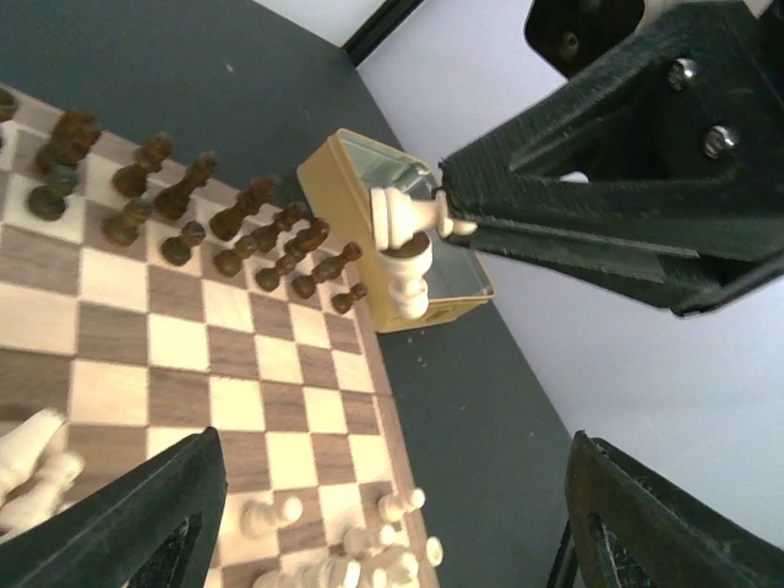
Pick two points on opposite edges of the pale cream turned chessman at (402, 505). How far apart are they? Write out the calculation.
Physical size ≈ 2.8 cm
Edges: (378, 511), (424, 500)
Size in the image = sqrt((424 - 378)^2 + (511 - 500)^2) = 47 px
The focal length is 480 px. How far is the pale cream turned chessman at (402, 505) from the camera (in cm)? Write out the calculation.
Depth = focal length * physical size / size in the image = 480 * 2.8 / 47 = 28.6 cm
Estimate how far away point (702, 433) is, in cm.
61.7
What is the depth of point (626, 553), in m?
0.078
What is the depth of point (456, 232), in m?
0.123
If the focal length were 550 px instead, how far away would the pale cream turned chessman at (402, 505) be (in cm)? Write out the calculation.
Depth = focal length * physical size / size in the image = 550 * 2.8 / 47 = 32.8 cm
